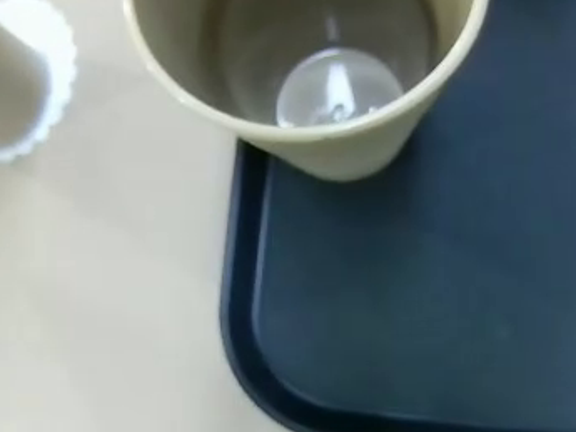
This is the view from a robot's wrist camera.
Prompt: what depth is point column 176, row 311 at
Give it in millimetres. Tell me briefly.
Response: 295 mm from the camera.

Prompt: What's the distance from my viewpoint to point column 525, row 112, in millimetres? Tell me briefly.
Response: The camera is 277 mm from point column 525, row 112.

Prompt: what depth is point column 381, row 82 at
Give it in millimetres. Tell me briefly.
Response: That's 276 mm.

